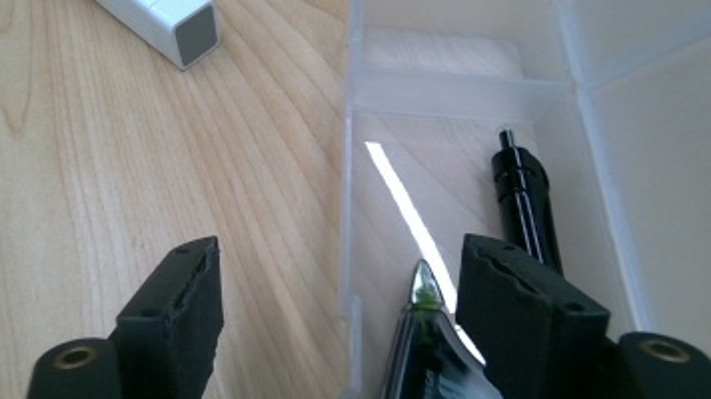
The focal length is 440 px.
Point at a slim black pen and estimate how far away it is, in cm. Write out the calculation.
Location: (522, 196)
Endpoints: (501, 206), (548, 198)
Size in the image = √((548 - 501)² + (206 - 198)²) = 48 px
Physical size ≈ 1.4 cm
Distance = focal length × physical size / size in the image = 440 × 1.4 / 48 = 12.8 cm
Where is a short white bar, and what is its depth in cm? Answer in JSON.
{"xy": [166, 20], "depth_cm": 14.0}
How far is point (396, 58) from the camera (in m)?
0.163
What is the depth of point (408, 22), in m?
0.171
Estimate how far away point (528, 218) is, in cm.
12.6
